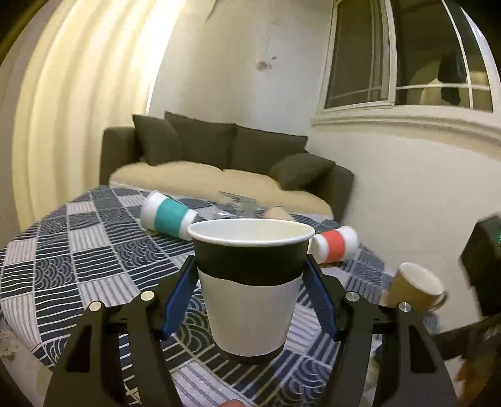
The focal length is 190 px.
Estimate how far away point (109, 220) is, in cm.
31.5
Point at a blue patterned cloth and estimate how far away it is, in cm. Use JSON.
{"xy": [91, 250], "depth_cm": 21.8}
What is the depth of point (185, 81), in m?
1.216
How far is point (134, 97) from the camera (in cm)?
111.6
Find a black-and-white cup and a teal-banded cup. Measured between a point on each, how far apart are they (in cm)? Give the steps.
Black-and-white cup: pixel (249, 262), depth ≈ 8.1 cm
Teal-banded cup: pixel (164, 215), depth ≈ 29.8 cm
Difference in the image plane ≈ 14.4 cm
Depth difference = 29.8 − 8.1 = 21.7 cm
Distance = √(difference in the image plane² + depth difference²) = √(14.4² + 21.7²) = 26.0 cm
